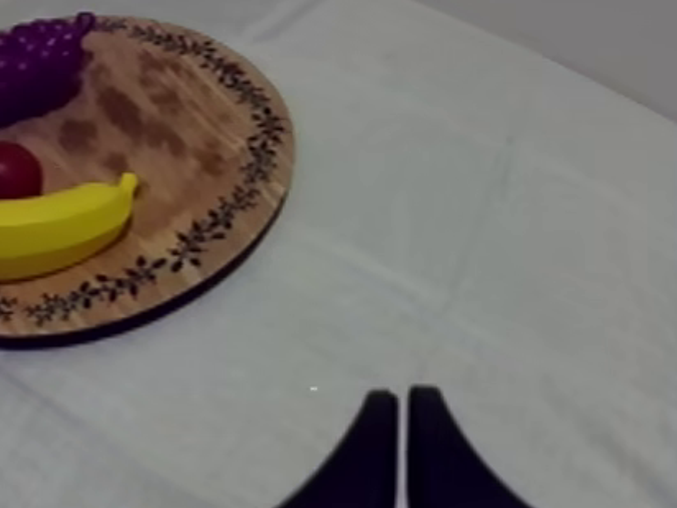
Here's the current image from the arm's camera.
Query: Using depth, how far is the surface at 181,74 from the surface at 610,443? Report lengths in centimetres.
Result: 37.4
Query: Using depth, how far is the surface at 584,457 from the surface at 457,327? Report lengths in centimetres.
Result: 9.6
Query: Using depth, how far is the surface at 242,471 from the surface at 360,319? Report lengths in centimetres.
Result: 10.4
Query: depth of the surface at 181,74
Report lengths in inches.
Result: 17.6
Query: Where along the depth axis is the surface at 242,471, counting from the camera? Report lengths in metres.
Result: 0.258
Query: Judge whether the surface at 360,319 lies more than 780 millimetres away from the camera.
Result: nope
